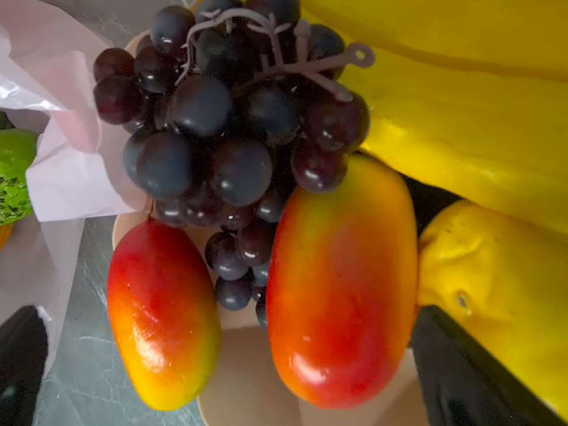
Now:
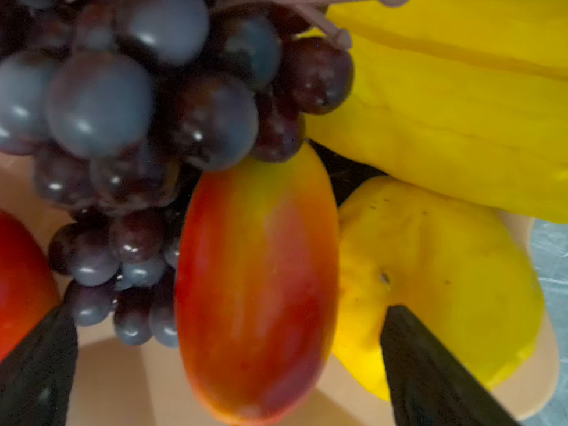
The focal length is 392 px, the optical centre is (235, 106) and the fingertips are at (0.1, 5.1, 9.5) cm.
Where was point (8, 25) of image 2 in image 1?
[147, 105]
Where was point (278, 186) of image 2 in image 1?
[331, 211]
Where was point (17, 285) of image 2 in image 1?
[178, 274]
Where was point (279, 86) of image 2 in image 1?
[308, 134]
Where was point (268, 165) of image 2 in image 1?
[320, 194]
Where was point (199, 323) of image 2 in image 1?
[275, 317]
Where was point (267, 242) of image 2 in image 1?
[318, 258]
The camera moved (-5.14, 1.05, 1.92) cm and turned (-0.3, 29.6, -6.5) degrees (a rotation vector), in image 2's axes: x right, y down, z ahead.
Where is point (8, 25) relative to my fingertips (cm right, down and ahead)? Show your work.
In image 1: (147, 105)
Lens distortion: small
Without the rotation = (147, 105) rotated by (0.3, -29.6, 6.5) degrees = (-119, 75)
Parallax in x = -119 - 8 = -127 px
Pixels from centre = -119 - 235 = -354 px
Depth = (focal length × move right - pixels from centre × move ahead) / parallax = (392 × (-5.14) - (-354) × 1.92) / (-127) = (-2014.88 - (-679.68)) / (-127) = -1335.2 / (-127) = 10.5 cm
Right of the camera ≈ -6.1 cm
Down from the camera ≈ -2.0 cm
From the fingertips = (right, down, depth) - fingertips = (-6.1, -2.0, 10.5) - (0.1, 5.1, 9.5) = (-6.2, -7.1, 1.0) cm
If I closed now, would that point be between the fingertips? no
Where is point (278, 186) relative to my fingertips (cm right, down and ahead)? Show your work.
In image 1: (331, 211)
Lens distortion: small
Without the rotation = (331, 211) rotated by (0.3, -29.6, 6.5) degrees = (111, 209)
Parallax in x = 111 - 278 = -167 px
Pixels from centre = 111 - 235 = -124 px
Depth = (focal length × move right - pixels from centre × move ahead) / parallax = (392 × (-5.14) - (-124) × 1.92) / (-167) = (-2014.88 - (-238.08)) / (-167) = -1776.8 / (-167) = 10.6 cm
Right of the camera ≈ 1.2 cm
Down from the camera ≈ 2.0 cm
From the fingertips = (right, down, depth) - fingertips = (1.2, 2.0, 10.6) - (0.1, 5.1, 9.5) = (1.1, -3.1, 1.1) cm
If I closed now, would that point be between the fingertips? no
